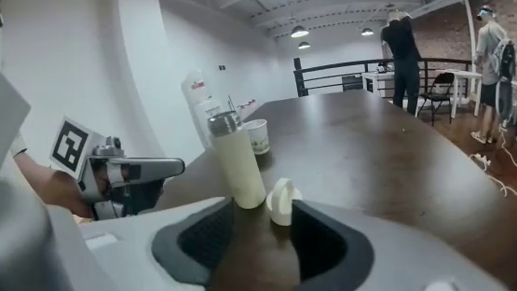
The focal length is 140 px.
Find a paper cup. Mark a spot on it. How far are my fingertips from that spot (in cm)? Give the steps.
Where the fingertips would meet: at (253, 195), depth ≈ 10.7 cm
Paper cup: at (257, 134), depth ≈ 37.3 cm
Forward = object depth - fingertip depth = 37.3 - 10.7 = 26.6 cm
Right of the fingertips ≈ -0.6 cm
Down from the fingertips ≈ -4.0 cm
Distance = √(forward² + right² + down²) = √(26.6² + (-0.6)² + (-4.0)²) = 26.9 cm
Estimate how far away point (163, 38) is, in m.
1.16
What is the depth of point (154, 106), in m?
1.12
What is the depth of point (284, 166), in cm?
33.2
